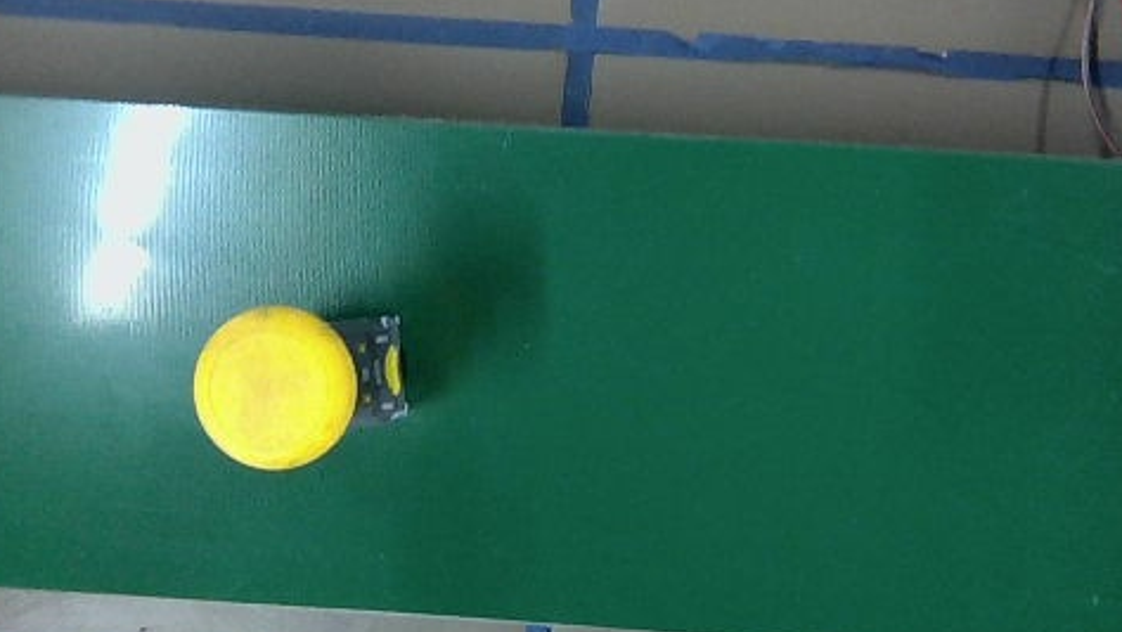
The estimated width of the yellow button at (275, 379) is 41 mm.
From the lens, the yellow button at (275, 379) is about 285 mm away.
